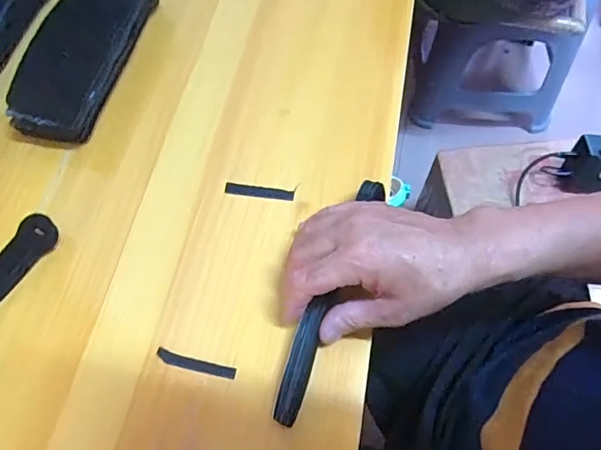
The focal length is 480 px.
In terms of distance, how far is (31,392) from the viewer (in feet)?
1.169

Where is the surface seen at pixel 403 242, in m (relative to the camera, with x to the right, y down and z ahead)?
(0.067, 0.012, 0.315)

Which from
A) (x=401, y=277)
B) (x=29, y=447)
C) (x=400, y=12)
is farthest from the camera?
(x=400, y=12)

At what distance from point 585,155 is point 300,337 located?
55.9cm

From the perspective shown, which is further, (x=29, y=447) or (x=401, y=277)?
(x=29, y=447)

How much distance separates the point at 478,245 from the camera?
319 mm

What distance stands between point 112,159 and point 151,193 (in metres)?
0.052

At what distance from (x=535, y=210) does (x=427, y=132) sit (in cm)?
76.6

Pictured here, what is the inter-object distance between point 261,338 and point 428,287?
136 mm

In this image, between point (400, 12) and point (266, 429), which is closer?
point (266, 429)

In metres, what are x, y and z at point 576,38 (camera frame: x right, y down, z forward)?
(0.465, -0.314, 0.814)

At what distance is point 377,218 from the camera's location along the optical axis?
326mm

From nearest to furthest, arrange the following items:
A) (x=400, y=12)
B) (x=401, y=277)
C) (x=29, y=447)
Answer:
(x=401, y=277)
(x=29, y=447)
(x=400, y=12)

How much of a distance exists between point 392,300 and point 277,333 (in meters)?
0.100

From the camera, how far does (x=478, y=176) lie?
29.19 inches

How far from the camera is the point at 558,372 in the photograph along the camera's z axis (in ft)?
1.004

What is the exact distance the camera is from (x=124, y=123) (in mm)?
478

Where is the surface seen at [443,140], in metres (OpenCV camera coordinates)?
(0.320, -0.189, 1.082)

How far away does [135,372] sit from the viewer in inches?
14.59

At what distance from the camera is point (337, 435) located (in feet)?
1.150

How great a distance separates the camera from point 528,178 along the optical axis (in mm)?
740

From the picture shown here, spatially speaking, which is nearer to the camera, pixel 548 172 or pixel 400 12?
pixel 400 12

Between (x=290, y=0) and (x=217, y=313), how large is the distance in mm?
350
